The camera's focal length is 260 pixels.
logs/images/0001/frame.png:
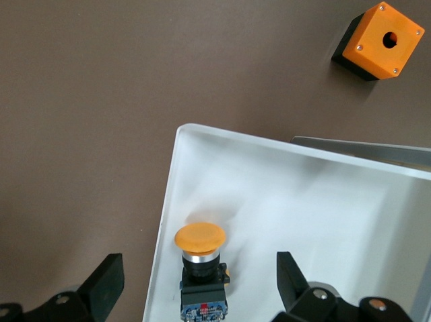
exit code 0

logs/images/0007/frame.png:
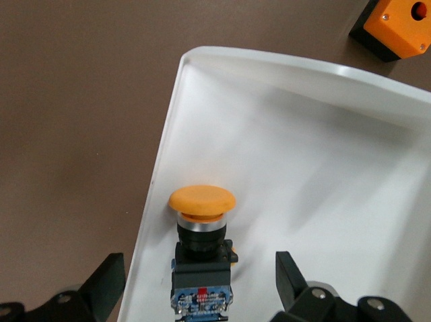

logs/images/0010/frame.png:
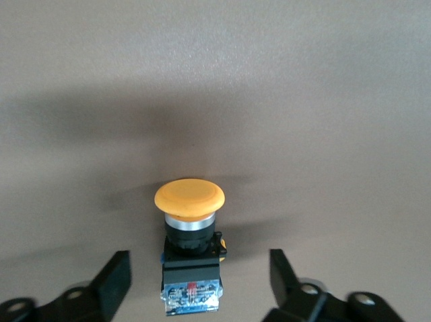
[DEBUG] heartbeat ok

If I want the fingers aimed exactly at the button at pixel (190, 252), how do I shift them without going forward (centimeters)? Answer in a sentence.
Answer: The end effector points straight at the button at pixel (190, 252) after shifting 0.4 centimetres to the left and 1.2 centimetres up.
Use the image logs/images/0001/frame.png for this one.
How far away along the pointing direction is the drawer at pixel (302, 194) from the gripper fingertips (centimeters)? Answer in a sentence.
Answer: In the gripper's forward direction, the gap from the tips to the drawer at pixel (302, 194) measures 5.7 centimetres.
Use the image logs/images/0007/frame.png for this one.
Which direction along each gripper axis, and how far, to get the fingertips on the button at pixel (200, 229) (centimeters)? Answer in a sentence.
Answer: Using the gripper's own axes, the move from the fingertips to the button at pixel (200, 229) is 0.2 centimetres to the right, 2.5 centimetres up and 1.8 centimetres back.
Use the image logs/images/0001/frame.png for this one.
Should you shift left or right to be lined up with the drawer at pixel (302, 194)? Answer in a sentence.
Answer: Relative to my fingers, the drawer at pixel (302, 194) is on my right.
